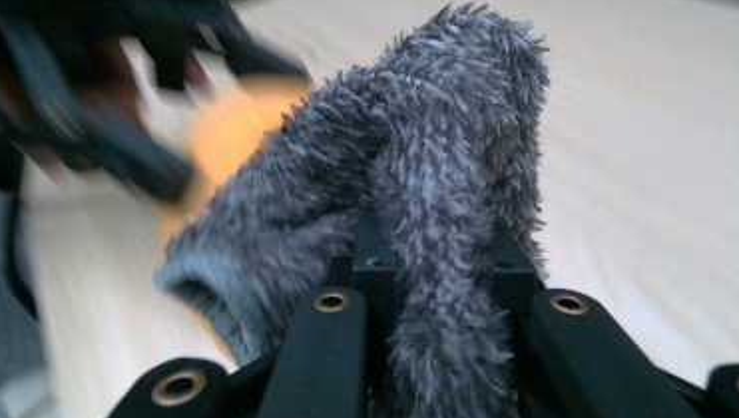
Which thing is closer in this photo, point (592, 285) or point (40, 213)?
point (592, 285)

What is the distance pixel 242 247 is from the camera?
86 mm

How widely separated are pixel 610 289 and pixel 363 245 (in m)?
0.18

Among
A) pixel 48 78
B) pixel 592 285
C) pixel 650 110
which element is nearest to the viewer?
pixel 48 78

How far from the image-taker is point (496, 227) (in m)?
0.09

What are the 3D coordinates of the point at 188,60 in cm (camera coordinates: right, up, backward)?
(-8.8, 7.2, -21.1)

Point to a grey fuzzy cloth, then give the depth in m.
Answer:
(429, 162), 0.077 m

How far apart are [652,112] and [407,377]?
1.026ft

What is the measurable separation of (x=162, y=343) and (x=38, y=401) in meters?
0.17

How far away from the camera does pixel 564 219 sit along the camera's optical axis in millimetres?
241

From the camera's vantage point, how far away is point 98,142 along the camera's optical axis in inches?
5.49

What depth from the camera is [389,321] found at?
0.242 ft

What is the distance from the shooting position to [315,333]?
6.2cm

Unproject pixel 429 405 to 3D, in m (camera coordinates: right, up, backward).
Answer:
(0.009, -0.029, -0.065)

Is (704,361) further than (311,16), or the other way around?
(311,16)

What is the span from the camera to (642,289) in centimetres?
20.5

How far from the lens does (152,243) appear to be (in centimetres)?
27.0

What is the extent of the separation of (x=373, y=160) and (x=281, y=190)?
2.0cm
